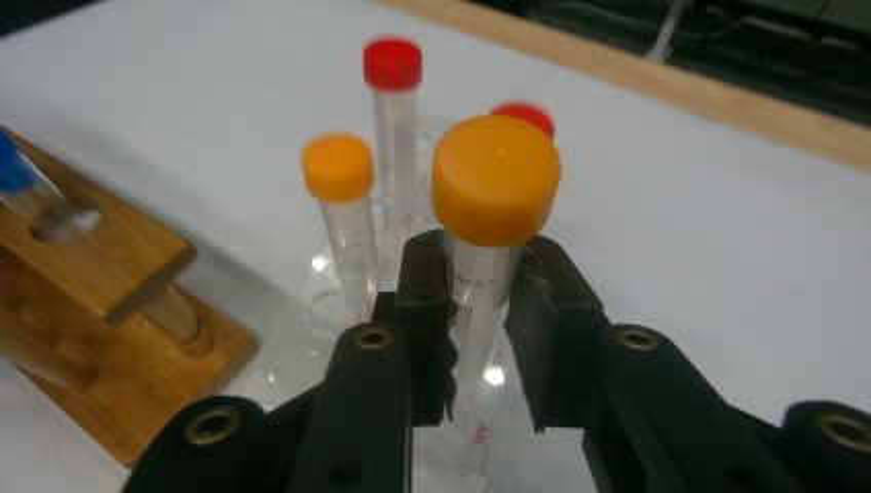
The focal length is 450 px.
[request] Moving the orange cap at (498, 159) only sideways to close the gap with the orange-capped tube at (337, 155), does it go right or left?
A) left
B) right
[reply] A)
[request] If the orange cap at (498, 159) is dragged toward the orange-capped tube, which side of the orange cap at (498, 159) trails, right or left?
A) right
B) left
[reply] A)
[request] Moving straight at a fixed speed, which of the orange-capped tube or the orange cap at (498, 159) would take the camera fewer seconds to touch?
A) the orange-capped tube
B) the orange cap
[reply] B)
